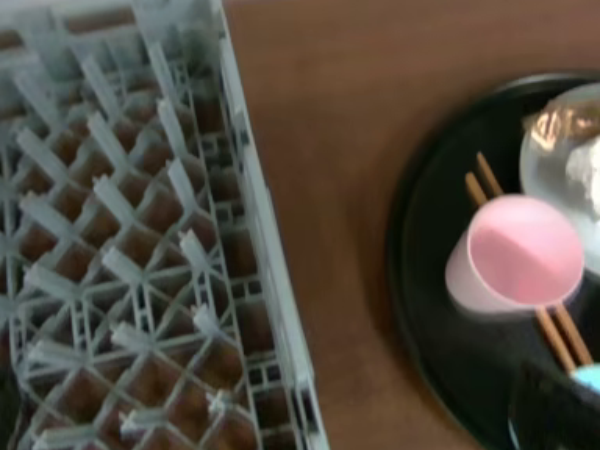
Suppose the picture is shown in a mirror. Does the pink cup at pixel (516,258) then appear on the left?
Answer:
yes
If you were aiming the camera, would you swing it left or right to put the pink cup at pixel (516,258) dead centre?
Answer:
right
